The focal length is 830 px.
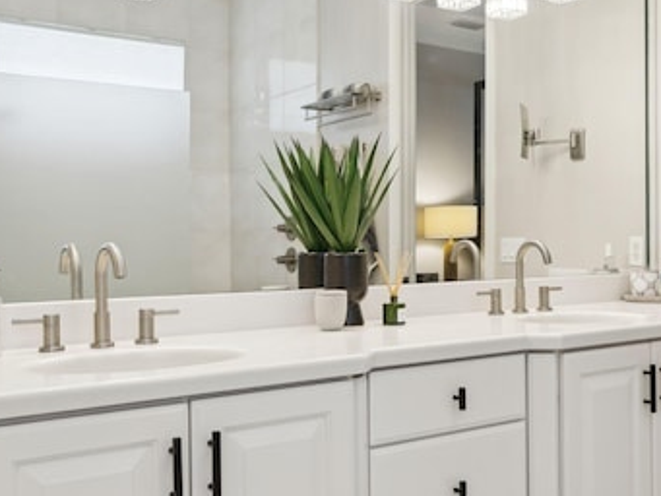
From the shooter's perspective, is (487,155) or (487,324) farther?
(487,155)

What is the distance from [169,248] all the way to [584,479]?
1.13 m

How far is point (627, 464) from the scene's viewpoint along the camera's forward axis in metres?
1.94

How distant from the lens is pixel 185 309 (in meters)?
2.04

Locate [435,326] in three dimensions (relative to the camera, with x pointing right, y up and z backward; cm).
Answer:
(27, -20, -212)

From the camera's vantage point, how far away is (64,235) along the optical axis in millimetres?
1936

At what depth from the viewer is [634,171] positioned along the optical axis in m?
2.86

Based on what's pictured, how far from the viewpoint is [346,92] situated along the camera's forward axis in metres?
2.31

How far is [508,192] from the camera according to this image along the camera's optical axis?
2663 millimetres

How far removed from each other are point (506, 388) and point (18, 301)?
1.08m

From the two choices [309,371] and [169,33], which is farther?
[169,33]

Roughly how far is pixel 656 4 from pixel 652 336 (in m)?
1.41

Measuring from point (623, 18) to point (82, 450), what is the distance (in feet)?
7.74

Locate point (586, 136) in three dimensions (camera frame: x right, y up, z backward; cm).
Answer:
(90, 39, -282)

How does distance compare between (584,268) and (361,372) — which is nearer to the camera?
(361,372)

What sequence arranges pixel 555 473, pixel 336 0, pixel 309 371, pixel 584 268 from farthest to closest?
pixel 584 268
pixel 336 0
pixel 555 473
pixel 309 371

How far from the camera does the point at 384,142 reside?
2.40 meters

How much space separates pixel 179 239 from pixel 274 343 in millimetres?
413

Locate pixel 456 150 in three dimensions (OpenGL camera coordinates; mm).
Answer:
(393, 304, -2544)

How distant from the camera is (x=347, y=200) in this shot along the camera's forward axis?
2129 mm

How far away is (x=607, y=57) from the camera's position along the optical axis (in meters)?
2.83

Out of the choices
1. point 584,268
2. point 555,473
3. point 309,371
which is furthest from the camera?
point 584,268

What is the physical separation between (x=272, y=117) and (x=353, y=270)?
17.6 inches
